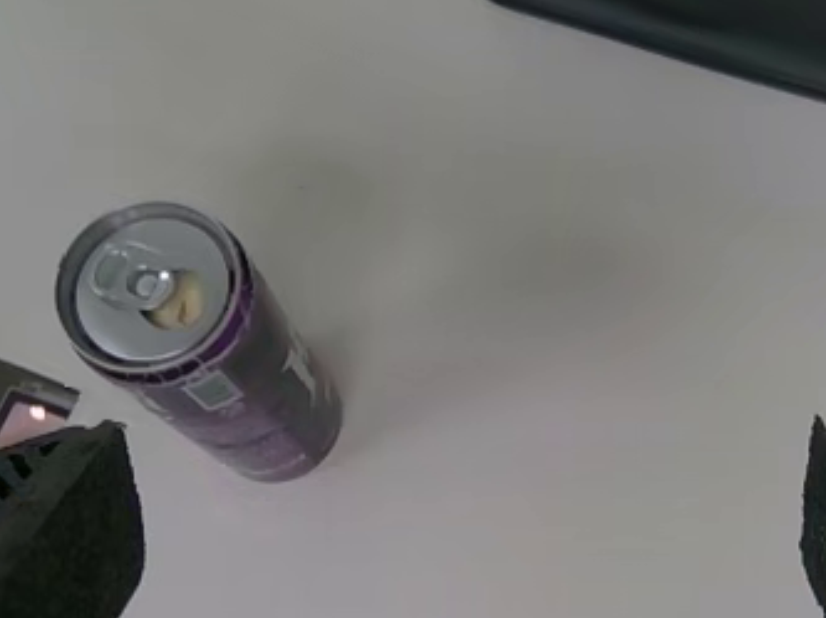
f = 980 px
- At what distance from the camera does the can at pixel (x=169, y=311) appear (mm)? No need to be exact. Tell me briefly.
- Depth: 282 millimetres.
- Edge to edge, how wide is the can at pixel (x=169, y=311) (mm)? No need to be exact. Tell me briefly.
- Maybe 53 millimetres.
